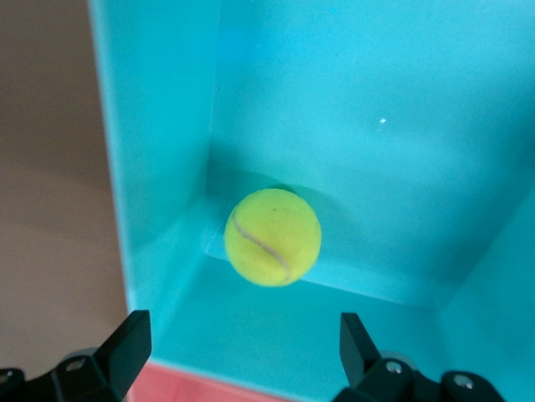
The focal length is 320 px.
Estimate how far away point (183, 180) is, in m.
0.196
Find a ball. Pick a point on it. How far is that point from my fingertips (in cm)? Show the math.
Where the fingertips would meet: pixel (248, 320), depth ≈ 16.4 cm
Ball: pixel (272, 230), depth ≈ 18.6 cm
Forward = object depth − fingertip depth = 18.6 − 16.4 = 2.2 cm
Right of the fingertips ≈ 1.2 cm
Down from the fingertips ≈ -4.4 cm
Total distance = √(forward² + right² + down²) = √(2.2² + 1.2² + (-4.4)²) = 5.1 cm
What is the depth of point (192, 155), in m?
0.197
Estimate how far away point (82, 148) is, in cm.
23.2
